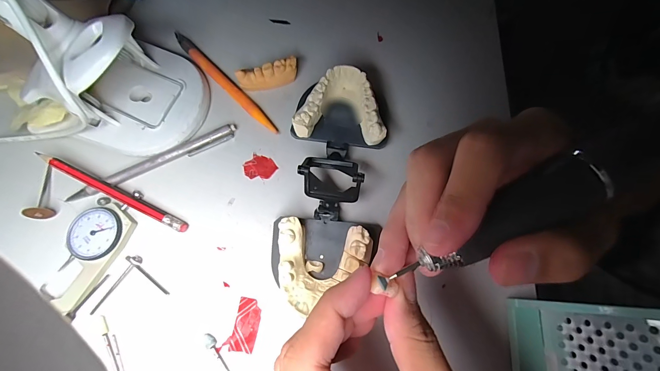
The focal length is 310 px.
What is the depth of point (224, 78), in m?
0.265
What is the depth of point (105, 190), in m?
0.232
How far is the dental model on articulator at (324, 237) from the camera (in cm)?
22.2
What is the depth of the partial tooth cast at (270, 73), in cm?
25.9
